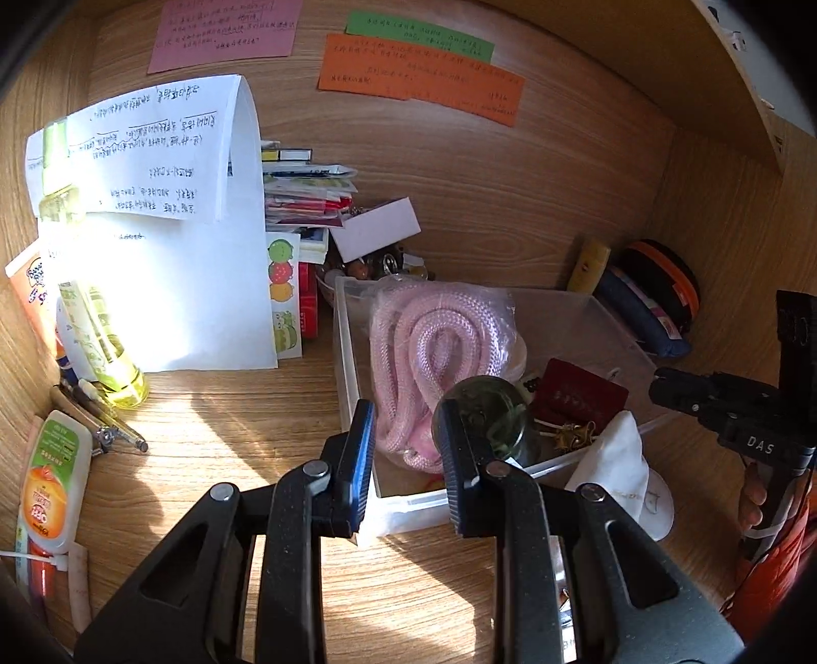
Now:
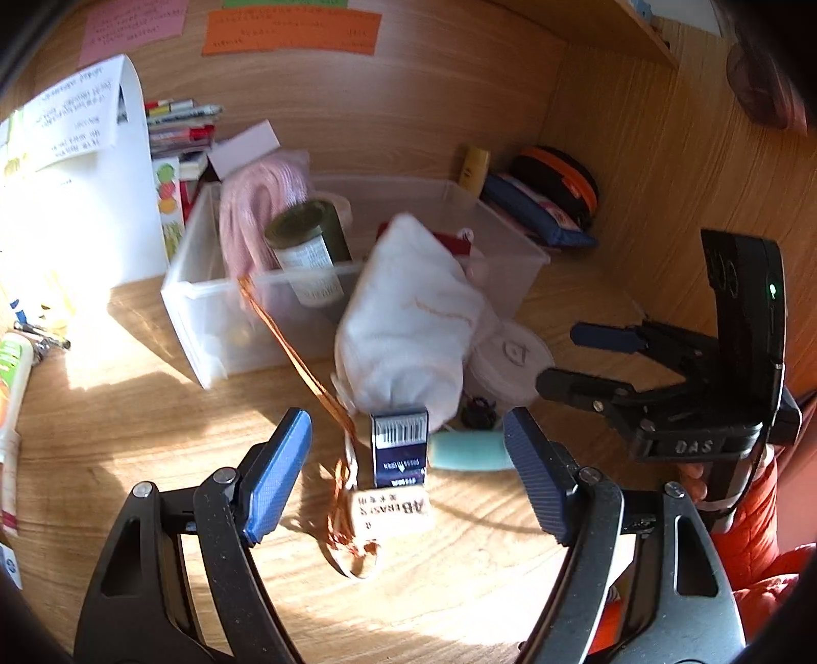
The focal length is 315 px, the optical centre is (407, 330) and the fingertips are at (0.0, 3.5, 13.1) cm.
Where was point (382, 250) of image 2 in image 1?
[605, 451]
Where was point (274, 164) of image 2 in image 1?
[472, 311]
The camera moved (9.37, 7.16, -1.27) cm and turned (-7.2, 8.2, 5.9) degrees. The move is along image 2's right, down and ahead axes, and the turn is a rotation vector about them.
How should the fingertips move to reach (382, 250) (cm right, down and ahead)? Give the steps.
Match in image 1: (605, 451)
Lens distortion: too large to triangulate
Depth ≈ 15.0 cm
Right of the camera = (x − centre x) × depth / focal length = (382 − 407) × 15.0 / 315 = -1.2 cm
Down from the camera = (y − centre y) × depth / focal length = (250 − 330) × 15.0 / 315 = -3.8 cm
Offset = (right, down, depth) − fingertips = (-1.2, -3.8, 15.0) − (0.0, 3.5, 13.1) = (-1.2, -7.3, 1.9) cm
Would closing now pinch that exact spot? no
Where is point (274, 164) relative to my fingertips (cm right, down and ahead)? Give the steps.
Match in image 1: (472, 311)
Lens distortion: too large to triangulate
Depth ≈ 17.0 cm
Right of the camera ≈ -8.6 cm
Down from the camera ≈ -10.7 cm
Offset = (right, down, depth) − fingertips = (-8.6, -10.7, 17.0) − (0.0, 3.5, 13.1) = (-8.6, -14.2, 3.9) cm
Would closing now pinch that exact spot? no
